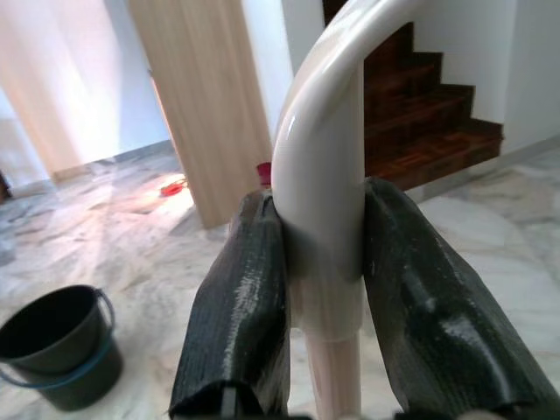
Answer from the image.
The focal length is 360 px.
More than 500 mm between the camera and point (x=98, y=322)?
Yes
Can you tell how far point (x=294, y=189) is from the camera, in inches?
2.9 in
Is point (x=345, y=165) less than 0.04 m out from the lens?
No
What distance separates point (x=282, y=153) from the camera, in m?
0.072 m
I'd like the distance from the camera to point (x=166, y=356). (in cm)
108.5 cm
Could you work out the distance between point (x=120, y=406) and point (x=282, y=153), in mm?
1152 mm
